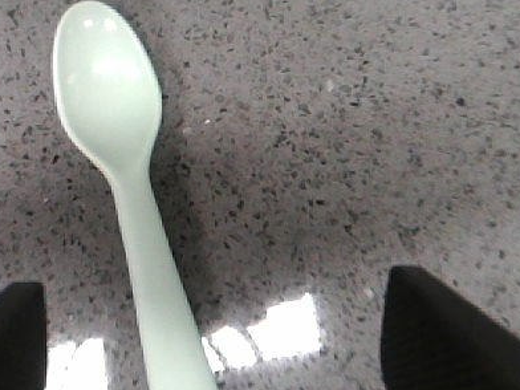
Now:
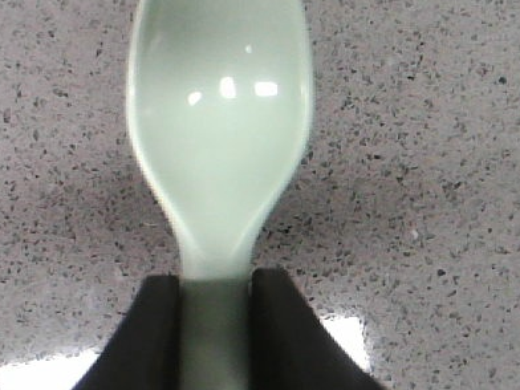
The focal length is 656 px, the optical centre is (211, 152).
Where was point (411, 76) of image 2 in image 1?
[354, 101]
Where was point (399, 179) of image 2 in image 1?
[346, 227]
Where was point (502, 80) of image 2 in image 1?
[459, 101]
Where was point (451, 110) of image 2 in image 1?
[403, 140]
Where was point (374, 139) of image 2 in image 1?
[315, 181]
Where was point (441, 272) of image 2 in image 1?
hidden
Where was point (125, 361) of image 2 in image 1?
on the gripper
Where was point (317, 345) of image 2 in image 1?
on the gripper
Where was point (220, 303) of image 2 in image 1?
moved
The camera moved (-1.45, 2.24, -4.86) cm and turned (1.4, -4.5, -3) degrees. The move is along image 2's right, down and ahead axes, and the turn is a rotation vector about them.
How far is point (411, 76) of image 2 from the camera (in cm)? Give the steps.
Match in image 1: (354, 101)
Lens distortion: small
With the camera's turn undone = (354, 101) rotated by (-1.4, 4.5, 3) degrees = (411, 125)
Parallax in y = 125 − 76 = 49 px
Pixels from centre = 125 − 152 = -27 px
Depth = (focal length × move down − pixels from centre × move ahead) / parallax = (656 × 2.24 − (-27) × (-4.86)) / 49 = (1469.44 − 131.22) / 49 = 1338.22 / 49 = 27.3 cm
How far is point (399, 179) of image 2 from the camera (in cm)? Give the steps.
Match in image 1: (346, 227)
Lens distortion: small
With the camera's turn undone = (346, 227) rotated by (-1.4, 4.5, 3) degrees = (397, 253)
Parallax in y = 253 − 179 = 74 px
Pixels from centre = 253 − 152 = 101 px
Depth = (focal length × move down − pixels from centre × move ahead) / parallax = (656 × 2.24 − 101 × (-4.86)) / 74 = (1469.44 − (-490.86)) / 74 = 1960.3 / 74 = 26.5 cm
